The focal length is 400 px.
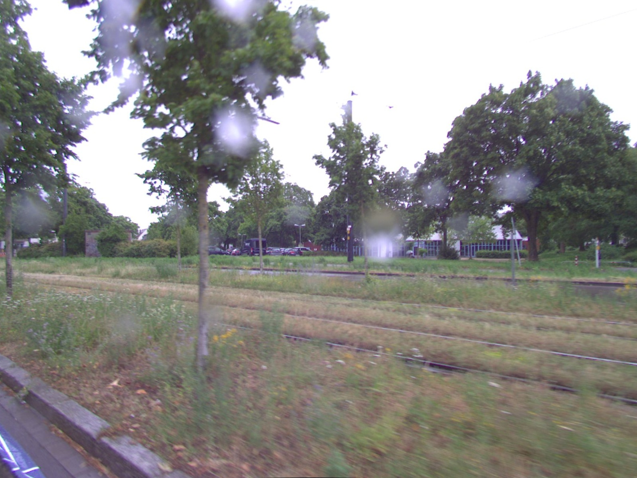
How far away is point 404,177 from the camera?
42834mm

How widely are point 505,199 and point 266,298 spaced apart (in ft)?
62.0

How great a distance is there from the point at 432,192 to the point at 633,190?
12.7m

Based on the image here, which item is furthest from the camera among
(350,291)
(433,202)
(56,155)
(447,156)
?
(433,202)

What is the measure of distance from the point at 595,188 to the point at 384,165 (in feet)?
54.1

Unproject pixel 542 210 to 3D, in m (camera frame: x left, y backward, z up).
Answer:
(-13.11, -23.40, 1.62)

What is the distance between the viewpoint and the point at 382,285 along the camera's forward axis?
13144 mm

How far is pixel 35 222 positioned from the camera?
50.0m

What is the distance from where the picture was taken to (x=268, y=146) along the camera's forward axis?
4.38 meters

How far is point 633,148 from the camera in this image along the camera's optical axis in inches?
1002

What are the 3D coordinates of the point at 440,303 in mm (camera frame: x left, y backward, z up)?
(-3146, -10276, -1613)

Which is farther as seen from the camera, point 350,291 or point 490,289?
point 350,291

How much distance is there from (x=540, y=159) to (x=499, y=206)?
11.9ft

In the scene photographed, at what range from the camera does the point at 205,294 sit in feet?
39.1

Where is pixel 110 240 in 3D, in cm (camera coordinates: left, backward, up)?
(2283, -4339, -13)

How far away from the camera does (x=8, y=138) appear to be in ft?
26.7

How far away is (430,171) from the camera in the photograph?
32.4m

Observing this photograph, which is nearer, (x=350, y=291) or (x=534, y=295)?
(x=534, y=295)

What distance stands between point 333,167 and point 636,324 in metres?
9.73

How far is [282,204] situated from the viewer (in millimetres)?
17951

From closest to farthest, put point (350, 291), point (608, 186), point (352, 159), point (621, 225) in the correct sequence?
point (350, 291) → point (352, 159) → point (608, 186) → point (621, 225)

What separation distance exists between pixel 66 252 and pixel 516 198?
48.5 meters

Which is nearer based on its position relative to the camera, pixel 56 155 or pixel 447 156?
pixel 56 155
